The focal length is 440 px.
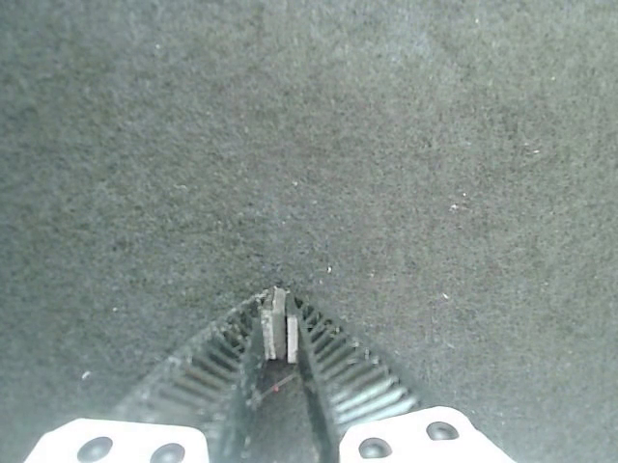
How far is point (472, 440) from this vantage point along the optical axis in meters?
0.074

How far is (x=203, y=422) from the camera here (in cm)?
8.1

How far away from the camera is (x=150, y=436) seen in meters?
0.073

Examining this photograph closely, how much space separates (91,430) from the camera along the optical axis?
0.074m

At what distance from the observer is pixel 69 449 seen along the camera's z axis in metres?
0.071

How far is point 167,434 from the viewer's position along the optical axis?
0.242 feet
